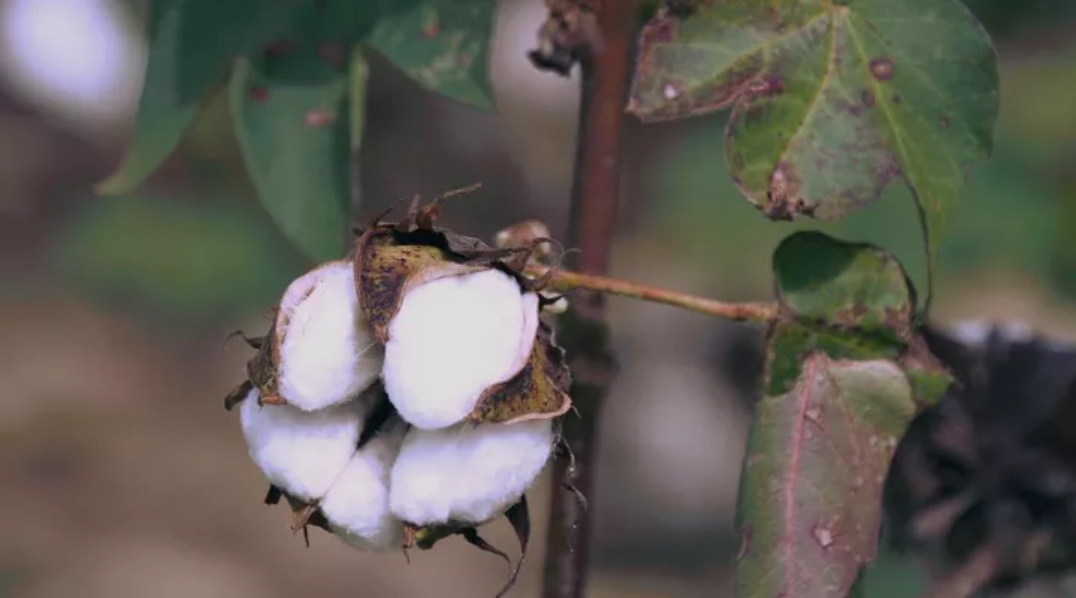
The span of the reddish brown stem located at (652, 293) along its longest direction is 56 mm.
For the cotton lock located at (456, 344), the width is 26 mm.
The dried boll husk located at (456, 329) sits 386 mm from the camera.
